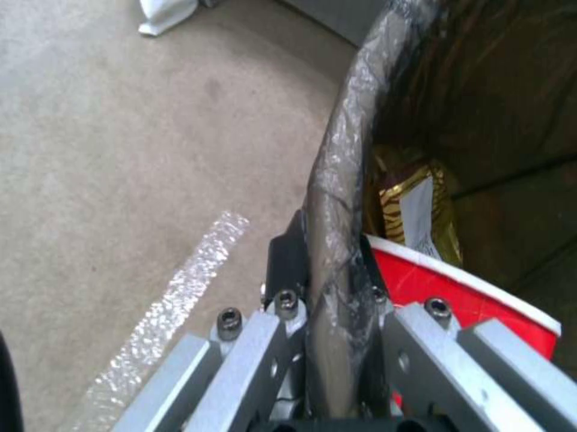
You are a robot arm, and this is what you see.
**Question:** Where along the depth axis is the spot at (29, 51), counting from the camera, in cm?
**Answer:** 59.3cm or so.

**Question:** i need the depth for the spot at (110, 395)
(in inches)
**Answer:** Depth: 14.1in.

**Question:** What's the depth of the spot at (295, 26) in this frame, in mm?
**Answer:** Roughly 682mm.

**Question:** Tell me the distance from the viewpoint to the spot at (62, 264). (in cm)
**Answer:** It's roughly 42.3cm from the lens.

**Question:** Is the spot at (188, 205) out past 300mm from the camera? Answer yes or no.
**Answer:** Yes.

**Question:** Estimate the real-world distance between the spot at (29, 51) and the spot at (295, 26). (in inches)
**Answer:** 21.8in or so.

